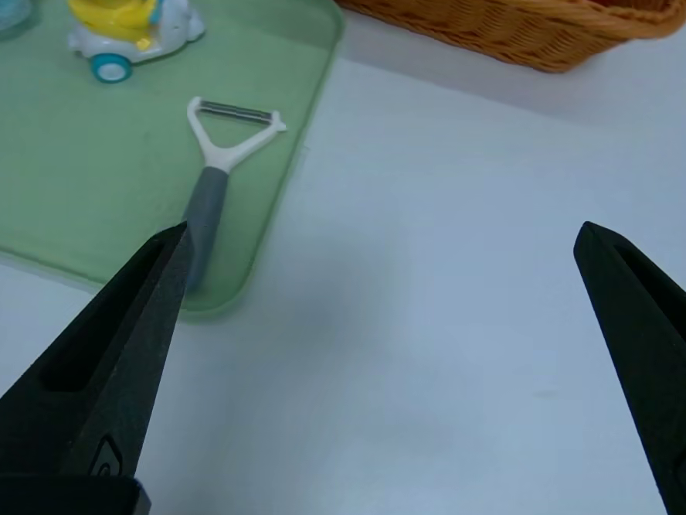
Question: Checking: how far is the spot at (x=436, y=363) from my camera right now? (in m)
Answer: 0.315m

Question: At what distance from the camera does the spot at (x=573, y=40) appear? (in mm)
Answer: 339mm

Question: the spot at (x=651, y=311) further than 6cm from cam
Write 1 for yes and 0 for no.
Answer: 1

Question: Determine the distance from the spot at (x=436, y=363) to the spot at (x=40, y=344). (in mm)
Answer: 243mm

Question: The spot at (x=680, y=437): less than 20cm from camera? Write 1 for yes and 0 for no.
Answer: 1

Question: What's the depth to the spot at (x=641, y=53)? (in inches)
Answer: 16.0in

